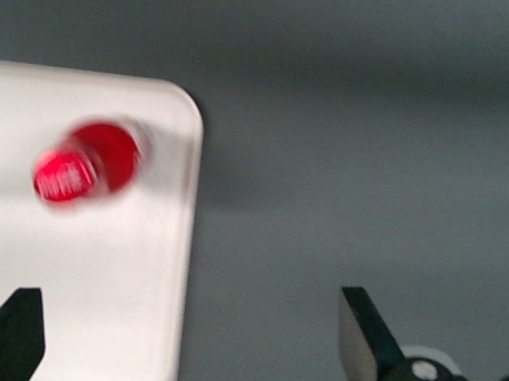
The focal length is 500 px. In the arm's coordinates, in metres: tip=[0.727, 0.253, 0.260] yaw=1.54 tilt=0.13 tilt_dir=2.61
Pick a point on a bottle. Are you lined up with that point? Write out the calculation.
Bottle: at (87, 161)
Going straight down, the gripper lands at: (187, 185)
Error right in the picture ≈ -0.059 m
Error up in the picture ≈ 0.030 m
Picture right, in the arm's axes = (cos(yaw), sin(yaw)) = (cos(1.54), sin(1.54)) = (0.031, 1.000)
Picture up, in the arm's axes = (-sin(yaw), cos(yaw)) = (-1.000, 0.031)
Move = error right × picture right + error up × picture up = -0.059 × (0.031, 1.000) + 0.030 × (-1.000, 0.031) = (-0.032, -0.058) m
Goal = tip + move = (0.727, 0.253) + (-0.032, -0.058) = (0.695, 0.195) m
Distance to move = √((-0.032)² + (-0.058)²) = 0.066 m
Lined up (within 0.02 m)? 0.066 ≥ 0.02, so no
